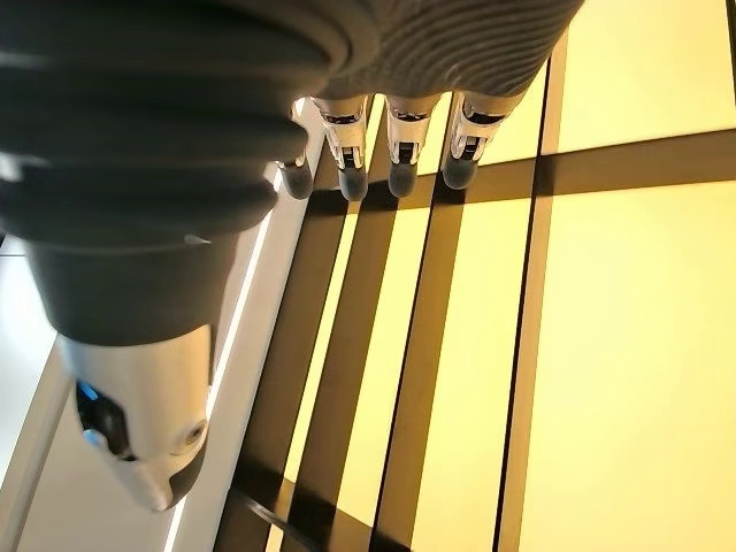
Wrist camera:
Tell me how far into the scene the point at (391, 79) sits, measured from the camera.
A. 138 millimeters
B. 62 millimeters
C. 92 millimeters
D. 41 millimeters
C.
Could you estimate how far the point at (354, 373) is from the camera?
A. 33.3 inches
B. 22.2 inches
A.
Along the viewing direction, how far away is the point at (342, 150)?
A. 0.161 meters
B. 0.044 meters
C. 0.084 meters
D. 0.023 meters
A.
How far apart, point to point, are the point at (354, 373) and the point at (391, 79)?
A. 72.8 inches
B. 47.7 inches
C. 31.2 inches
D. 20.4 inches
C.
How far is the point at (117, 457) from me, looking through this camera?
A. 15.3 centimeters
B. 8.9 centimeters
B.
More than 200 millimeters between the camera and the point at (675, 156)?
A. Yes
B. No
A.
